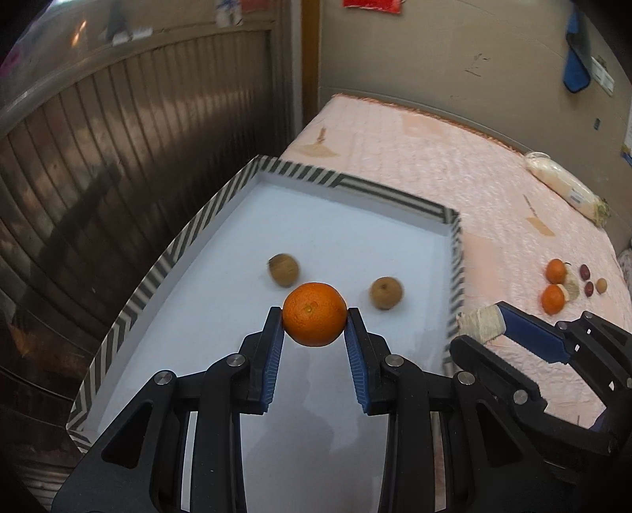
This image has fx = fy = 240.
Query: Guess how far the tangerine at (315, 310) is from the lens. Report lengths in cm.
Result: Roughly 11 centimeters from the viewpoint.
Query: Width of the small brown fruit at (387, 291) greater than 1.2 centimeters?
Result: yes
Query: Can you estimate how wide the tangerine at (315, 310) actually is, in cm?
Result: It measures about 3 centimeters.
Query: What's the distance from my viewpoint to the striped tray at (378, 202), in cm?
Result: The camera is 24 centimeters from the striped tray at (378, 202).
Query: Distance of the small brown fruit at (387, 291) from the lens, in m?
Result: It's about 0.17 meters away.
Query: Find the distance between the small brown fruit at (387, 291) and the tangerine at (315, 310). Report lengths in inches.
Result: Just about 3 inches.
